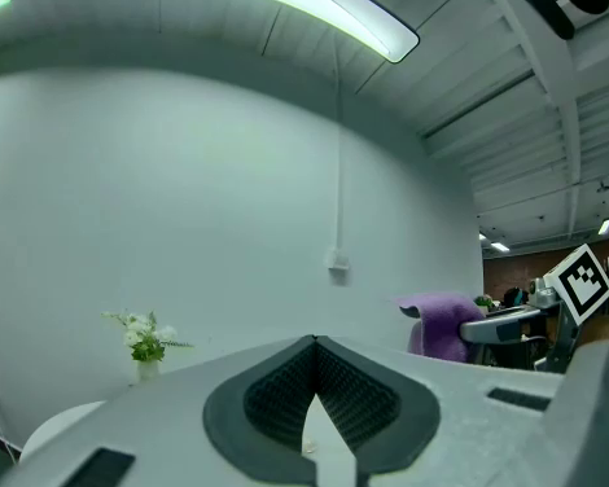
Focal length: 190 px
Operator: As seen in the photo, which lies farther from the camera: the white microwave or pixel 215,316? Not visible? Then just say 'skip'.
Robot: skip
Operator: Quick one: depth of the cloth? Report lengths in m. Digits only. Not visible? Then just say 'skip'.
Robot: 0.200
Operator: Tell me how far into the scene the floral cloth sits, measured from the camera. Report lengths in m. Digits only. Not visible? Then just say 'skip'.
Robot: skip
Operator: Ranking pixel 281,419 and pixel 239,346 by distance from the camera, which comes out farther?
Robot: pixel 239,346
